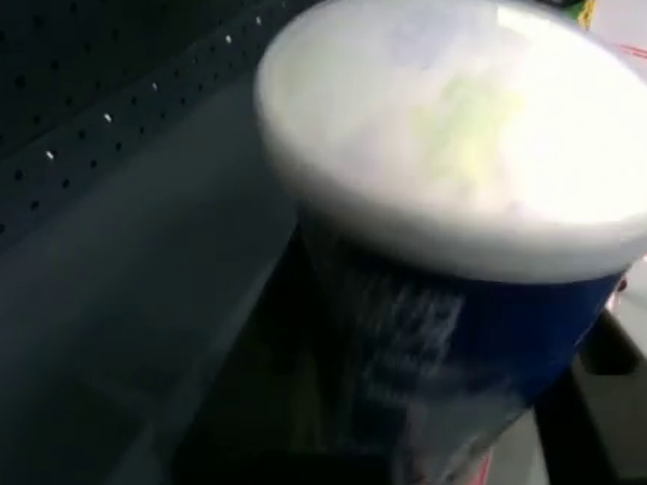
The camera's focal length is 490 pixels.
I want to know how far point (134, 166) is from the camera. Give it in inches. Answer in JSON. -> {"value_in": 16}
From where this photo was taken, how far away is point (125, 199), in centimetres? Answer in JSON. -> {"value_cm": 38}
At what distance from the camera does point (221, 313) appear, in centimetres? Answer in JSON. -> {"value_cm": 30}
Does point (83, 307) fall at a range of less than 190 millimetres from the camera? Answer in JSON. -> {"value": false}
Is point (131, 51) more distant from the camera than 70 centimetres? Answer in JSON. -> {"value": false}
